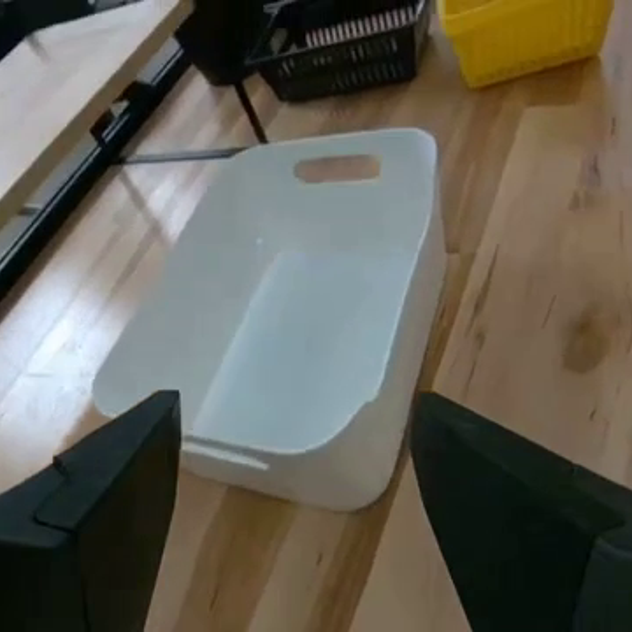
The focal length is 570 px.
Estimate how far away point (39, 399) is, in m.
0.42
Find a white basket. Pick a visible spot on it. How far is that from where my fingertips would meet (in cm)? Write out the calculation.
Where the fingertips would meet: pixel (306, 421), depth ≈ 11.0 cm
White basket: pixel (292, 316), depth ≈ 37.3 cm
Ahead = object depth − fingertip depth = 37.3 − 11.0 = 26.3 cm
Right of the fingertips ≈ 1.5 cm
Down from the fingertips ≈ -2.2 cm
Distance = √(ahead² + right² + down²) = √(26.3² + 1.5² + (-2.2)²) = 26.4 cm
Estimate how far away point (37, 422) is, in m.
0.41
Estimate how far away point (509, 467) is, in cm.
7.3
